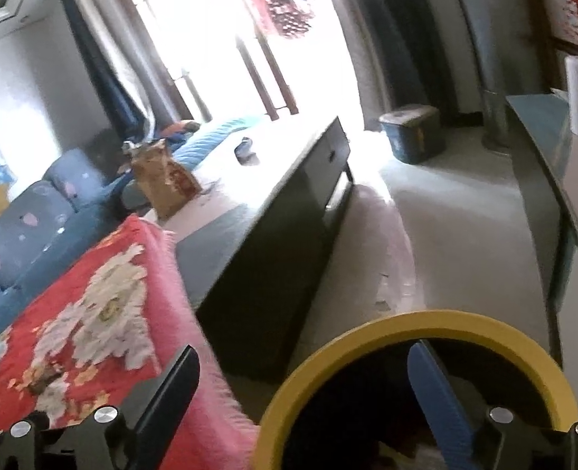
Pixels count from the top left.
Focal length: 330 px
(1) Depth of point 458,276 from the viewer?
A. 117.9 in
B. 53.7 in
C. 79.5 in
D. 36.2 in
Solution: D
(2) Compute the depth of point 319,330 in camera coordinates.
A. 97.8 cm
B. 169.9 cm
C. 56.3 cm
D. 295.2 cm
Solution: A
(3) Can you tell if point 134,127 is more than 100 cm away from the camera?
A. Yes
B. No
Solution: A
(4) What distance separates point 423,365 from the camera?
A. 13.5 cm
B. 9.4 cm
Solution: B
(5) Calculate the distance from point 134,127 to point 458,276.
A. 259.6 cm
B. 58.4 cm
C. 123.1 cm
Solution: A
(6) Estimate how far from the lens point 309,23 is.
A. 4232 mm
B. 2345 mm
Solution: B
